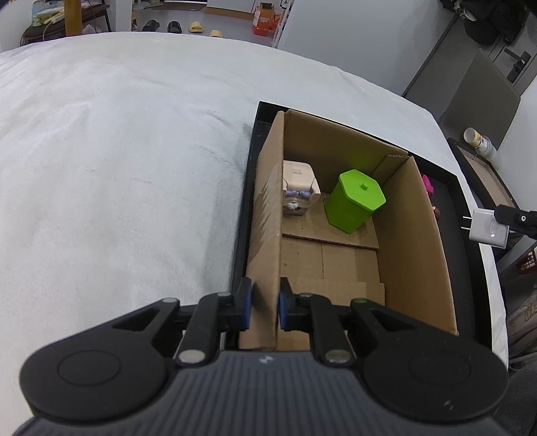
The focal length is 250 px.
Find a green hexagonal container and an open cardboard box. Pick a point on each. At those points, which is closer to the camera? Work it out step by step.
Green hexagonal container: at (354, 205), depth ≈ 23.7 cm
Open cardboard box: at (413, 241), depth ≈ 21.4 cm
Compare the depths: 21.4 < 23.7
Answer: open cardboard box
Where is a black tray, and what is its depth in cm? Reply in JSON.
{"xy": [470, 268], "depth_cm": 32.1}
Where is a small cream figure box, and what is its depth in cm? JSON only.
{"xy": [299, 191], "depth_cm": 23.2}
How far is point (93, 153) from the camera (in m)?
0.254
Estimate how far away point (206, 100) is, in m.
0.356
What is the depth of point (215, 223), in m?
0.248
